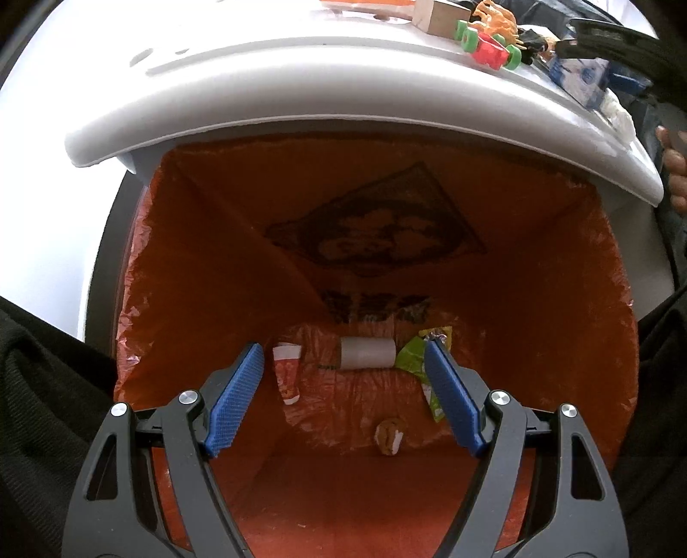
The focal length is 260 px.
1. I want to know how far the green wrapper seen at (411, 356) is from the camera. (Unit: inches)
It's about 13.8 inches away.
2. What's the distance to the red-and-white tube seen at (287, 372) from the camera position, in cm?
Its depth is about 32.7 centimeters.
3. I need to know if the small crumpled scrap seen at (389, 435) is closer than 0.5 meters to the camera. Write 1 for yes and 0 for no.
1
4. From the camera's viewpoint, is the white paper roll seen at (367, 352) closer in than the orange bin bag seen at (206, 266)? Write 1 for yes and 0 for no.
0
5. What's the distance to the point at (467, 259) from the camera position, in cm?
Looks like 27.4 centimeters.
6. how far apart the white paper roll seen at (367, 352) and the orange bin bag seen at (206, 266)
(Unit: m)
It's about 0.240 meters.
